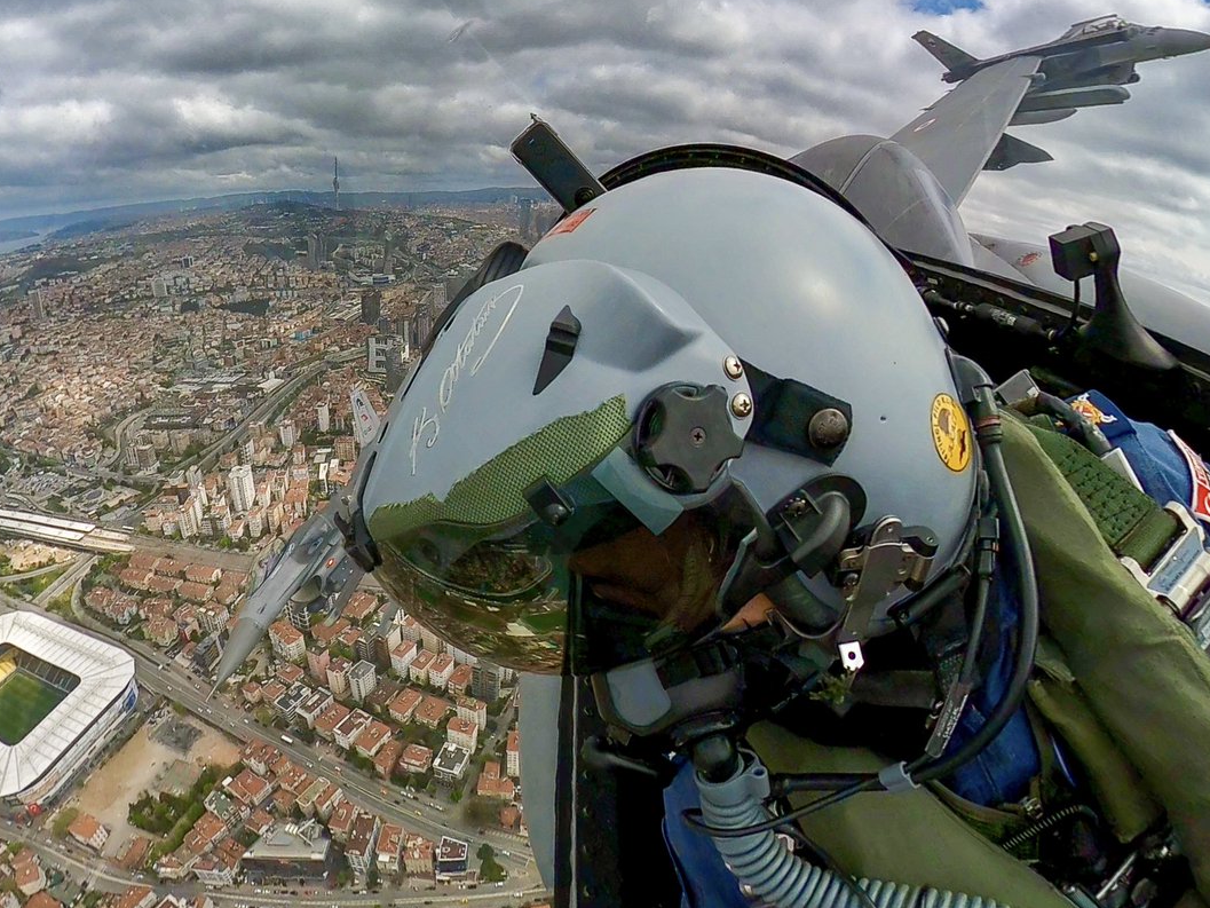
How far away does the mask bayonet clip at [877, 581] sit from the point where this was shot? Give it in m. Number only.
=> 0.412
